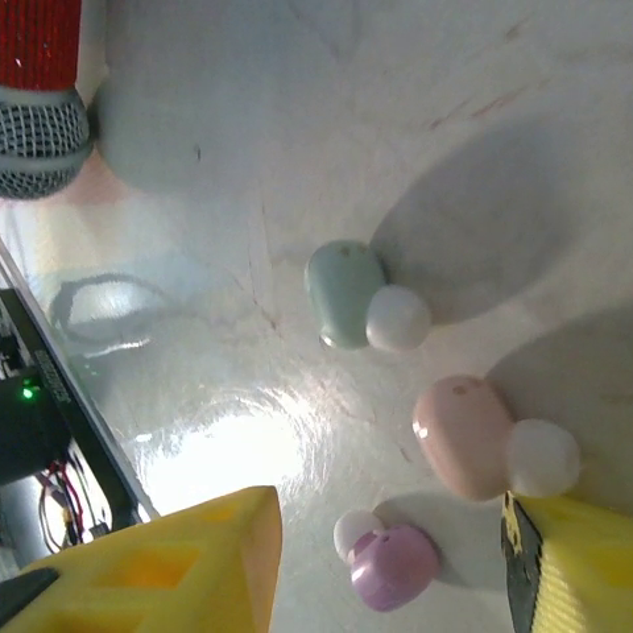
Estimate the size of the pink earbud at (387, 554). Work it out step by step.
Actual span ≈ 2.1 cm
Endpoints: (366, 512), (411, 601)
Span in pixels = sqrt((411 - 366)^2 + (601 - 512)^2) = 100 px
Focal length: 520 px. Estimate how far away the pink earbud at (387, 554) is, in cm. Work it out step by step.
Distance = focal length * actual span / span in pixels = 520 * 2.1 / 100 = 10.9 cm
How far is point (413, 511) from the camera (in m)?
0.114
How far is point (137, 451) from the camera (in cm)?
24.1
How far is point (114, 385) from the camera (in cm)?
24.5
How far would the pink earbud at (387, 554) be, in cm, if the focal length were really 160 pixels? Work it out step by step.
Distance = focal length * actual span / span in pixels = 160 * 2.1 / 100 = 3.4 cm
